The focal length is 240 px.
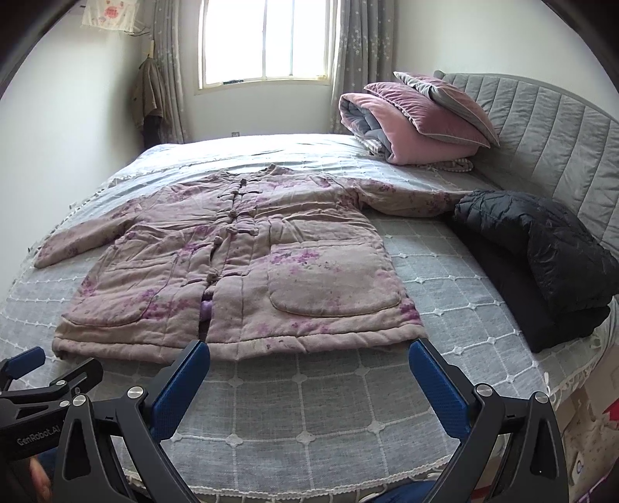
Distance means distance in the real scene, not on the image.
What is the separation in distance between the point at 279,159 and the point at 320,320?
856 millimetres

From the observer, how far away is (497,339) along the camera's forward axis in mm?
285

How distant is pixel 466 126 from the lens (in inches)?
29.19

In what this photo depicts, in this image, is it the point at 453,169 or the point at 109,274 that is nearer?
the point at 109,274

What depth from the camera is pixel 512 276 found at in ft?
1.063

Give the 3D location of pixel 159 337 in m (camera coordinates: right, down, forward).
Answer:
(-0.178, 0.078, 0.233)

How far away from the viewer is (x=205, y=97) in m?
1.881

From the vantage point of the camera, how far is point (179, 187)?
1.966 ft

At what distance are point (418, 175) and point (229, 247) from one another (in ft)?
2.705

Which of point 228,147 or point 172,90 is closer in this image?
point 228,147

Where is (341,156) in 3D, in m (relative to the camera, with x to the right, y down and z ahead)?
(0.143, -0.529, 1.003)

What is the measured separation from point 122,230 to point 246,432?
1.669ft

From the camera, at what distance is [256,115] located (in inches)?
84.52

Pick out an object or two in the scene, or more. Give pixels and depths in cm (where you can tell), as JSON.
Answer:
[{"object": "pink quilt", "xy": [402, 128], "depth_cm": 84.9}, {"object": "black puffer jacket", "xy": [542, 247]}, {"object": "lacy grey bedspread", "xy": [309, 425], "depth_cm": 20.6}]

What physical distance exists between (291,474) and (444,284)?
0.379 meters

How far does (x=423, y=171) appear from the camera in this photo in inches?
36.04

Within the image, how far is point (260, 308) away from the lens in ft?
0.893

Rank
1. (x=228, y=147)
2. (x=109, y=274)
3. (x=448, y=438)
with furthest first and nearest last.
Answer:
(x=228, y=147) → (x=109, y=274) → (x=448, y=438)
